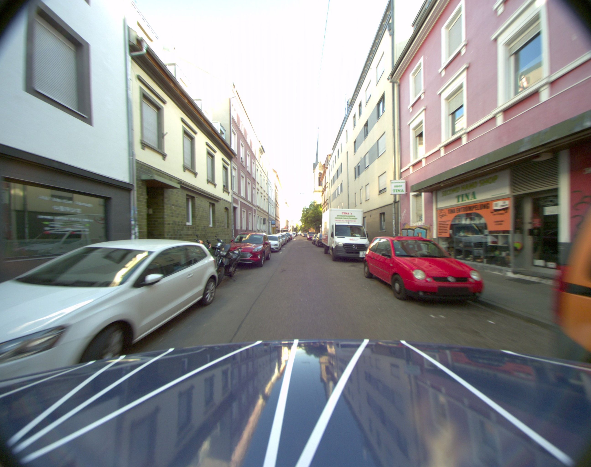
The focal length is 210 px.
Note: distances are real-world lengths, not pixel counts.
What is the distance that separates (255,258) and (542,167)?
9502 millimetres

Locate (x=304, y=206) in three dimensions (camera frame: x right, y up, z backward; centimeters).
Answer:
(269, 968, -6923)

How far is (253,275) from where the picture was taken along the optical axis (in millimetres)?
8735

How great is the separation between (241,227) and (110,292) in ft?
59.1

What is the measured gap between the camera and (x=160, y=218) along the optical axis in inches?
344

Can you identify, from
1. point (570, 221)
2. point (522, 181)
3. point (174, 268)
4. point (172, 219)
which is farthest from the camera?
point (172, 219)

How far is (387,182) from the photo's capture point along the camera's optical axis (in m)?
14.5

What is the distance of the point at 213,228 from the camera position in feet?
45.5

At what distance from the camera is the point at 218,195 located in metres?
14.7

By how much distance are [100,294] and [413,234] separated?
40.2ft

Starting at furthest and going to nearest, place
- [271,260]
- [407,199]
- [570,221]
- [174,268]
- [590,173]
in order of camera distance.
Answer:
1. [271,260]
2. [407,199]
3. [570,221]
4. [590,173]
5. [174,268]

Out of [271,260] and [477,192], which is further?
[271,260]

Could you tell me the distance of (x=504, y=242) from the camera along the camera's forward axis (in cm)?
648

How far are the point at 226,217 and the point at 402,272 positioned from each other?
14.8 meters

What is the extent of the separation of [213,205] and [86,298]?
12.2 meters

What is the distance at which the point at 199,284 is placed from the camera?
168 inches

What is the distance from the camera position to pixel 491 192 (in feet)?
21.6

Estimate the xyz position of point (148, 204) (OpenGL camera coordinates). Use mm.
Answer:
(-6238, 1303, -8740)

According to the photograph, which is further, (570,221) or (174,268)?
(570,221)

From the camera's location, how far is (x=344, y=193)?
28484mm

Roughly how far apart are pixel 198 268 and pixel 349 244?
26.1 feet

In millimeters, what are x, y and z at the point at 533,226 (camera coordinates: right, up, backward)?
(6659, 252, -5839)

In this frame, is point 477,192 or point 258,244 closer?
point 477,192
